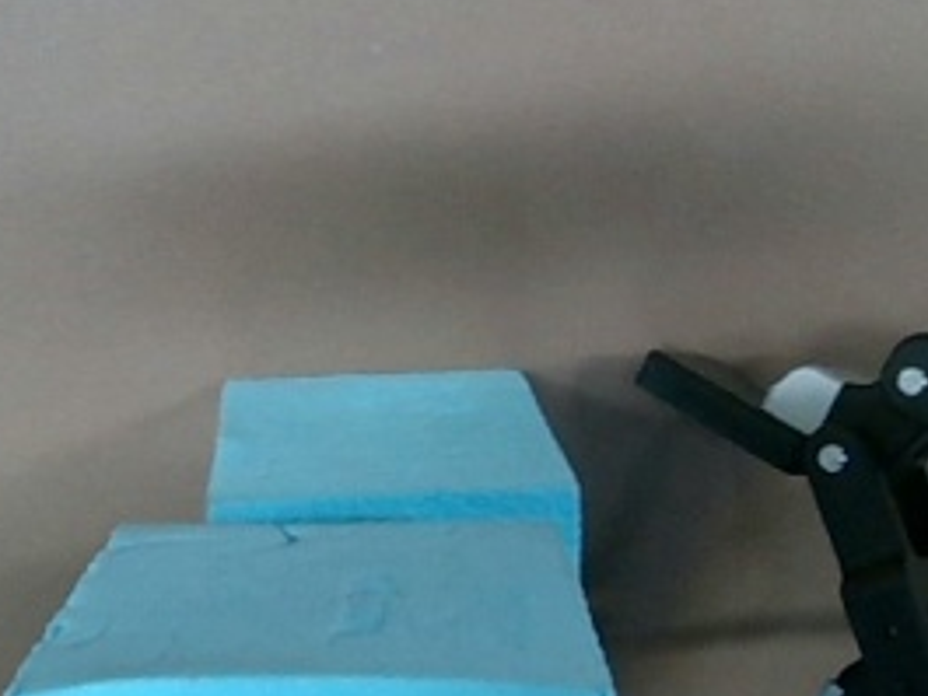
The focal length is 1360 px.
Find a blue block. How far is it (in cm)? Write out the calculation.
Position in the image: (362, 445)
Opposite edges: (223, 429), (567, 469)
Apparent size = √((567 − 223)² + (469 − 429)²) = 346 px
Real size ≈ 6.0 cm
Distance = focal length × real size / apparent size = 1360 × 6.0 / 346 = 23.6 cm
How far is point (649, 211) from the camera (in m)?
0.266
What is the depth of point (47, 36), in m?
0.245
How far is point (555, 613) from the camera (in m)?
0.153
